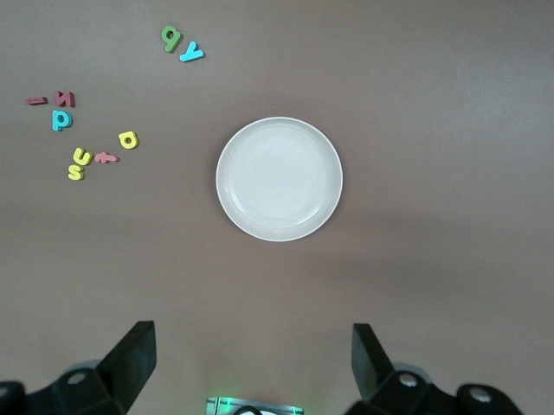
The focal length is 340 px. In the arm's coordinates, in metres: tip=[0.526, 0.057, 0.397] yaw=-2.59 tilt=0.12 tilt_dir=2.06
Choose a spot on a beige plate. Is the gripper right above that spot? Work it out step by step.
Beige plate: pixel (278, 179)
Spot straight below the gripper: (271, 188)
Gap right in the image ≈ 0.010 m
Gap up in the image ≈ 0.015 m
Image right, in the arm's axes = (cos(yaw), sin(yaw)) = (cos(-2.59), sin(-2.59)) = (-0.852, -0.524)
Image up, in the arm's axes = (-sin(yaw), cos(yaw)) = (0.524, -0.852)
Move = gap right × image right + gap up × image up = 0.010 × (-0.852, -0.524) + 0.015 × (0.524, -0.852) = (-0.001, -0.018) m
New position = tip + move = (0.526, 0.057) + (-0.001, -0.018) = (0.525, 0.039) m
Length of the move = √((-0.001)² + (-0.018)²) = 0.018 m
Lined up (within 0.02 m)? 0.018 < 0.02, so yes
